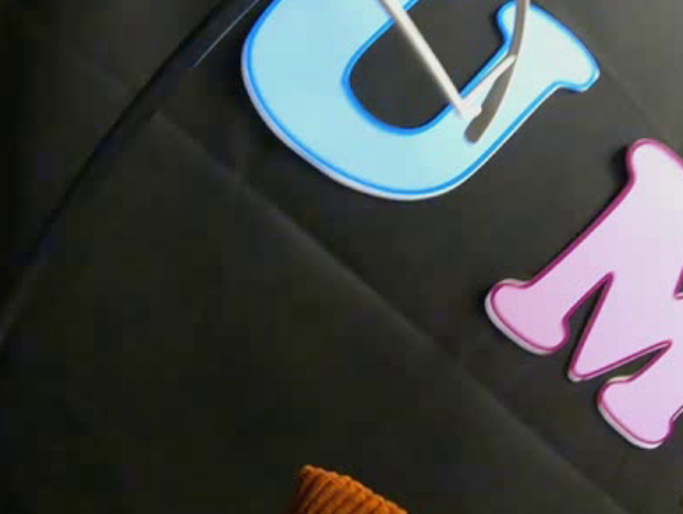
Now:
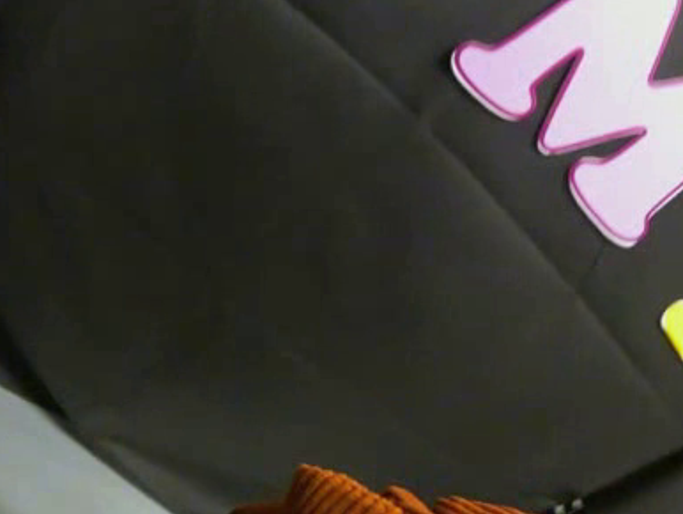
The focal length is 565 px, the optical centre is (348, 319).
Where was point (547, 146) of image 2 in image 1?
[578, 373]
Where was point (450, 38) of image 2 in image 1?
[485, 277]
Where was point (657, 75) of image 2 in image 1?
[682, 286]
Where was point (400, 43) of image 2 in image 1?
[434, 284]
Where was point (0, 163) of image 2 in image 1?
[25, 382]
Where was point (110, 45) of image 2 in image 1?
[136, 277]
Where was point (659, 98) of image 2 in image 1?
out of view
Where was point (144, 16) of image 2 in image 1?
[170, 250]
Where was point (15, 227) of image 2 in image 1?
[44, 443]
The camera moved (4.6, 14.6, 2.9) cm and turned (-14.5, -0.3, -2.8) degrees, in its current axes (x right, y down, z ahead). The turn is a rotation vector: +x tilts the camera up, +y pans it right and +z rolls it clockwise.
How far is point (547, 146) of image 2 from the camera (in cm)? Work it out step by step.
Same point in image 1: (578, 373)
Lens distortion: too large to triangulate
Depth by eye ≈ 60.1 cm
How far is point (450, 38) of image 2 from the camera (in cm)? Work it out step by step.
Same point in image 1: (485, 277)
Lens distortion: too large to triangulate
Depth by eye ≈ 53.2 cm
